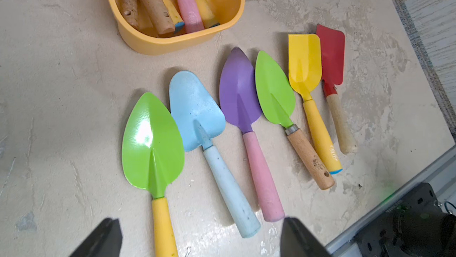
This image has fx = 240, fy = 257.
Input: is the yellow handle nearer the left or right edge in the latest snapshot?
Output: right
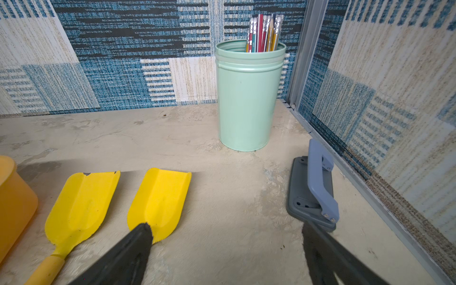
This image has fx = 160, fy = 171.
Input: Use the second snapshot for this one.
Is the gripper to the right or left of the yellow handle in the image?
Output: right
